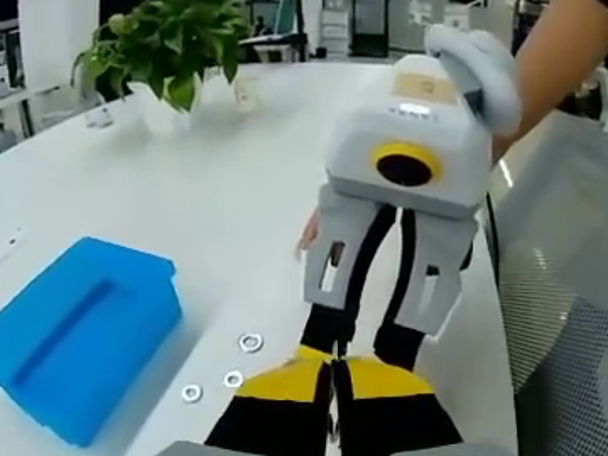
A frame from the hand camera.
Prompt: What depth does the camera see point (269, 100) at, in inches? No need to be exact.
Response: approx. 38 in

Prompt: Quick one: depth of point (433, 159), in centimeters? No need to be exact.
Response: approx. 13 cm

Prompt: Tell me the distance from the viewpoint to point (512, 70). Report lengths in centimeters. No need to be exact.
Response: approx. 13 cm

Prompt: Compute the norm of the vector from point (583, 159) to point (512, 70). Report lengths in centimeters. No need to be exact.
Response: approx. 22 cm

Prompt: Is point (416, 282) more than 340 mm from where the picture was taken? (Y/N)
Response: N

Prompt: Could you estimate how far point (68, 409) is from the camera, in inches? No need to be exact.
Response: approx. 6 in

